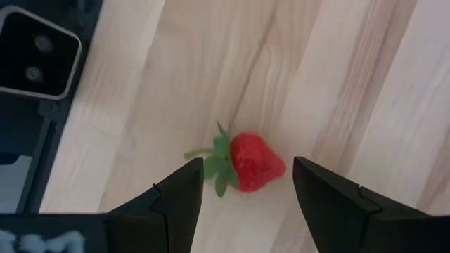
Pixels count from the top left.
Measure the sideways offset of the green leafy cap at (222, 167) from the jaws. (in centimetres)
1.3 centimetres to the left
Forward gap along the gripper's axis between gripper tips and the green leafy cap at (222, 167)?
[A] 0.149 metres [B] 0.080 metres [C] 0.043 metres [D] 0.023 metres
[D]
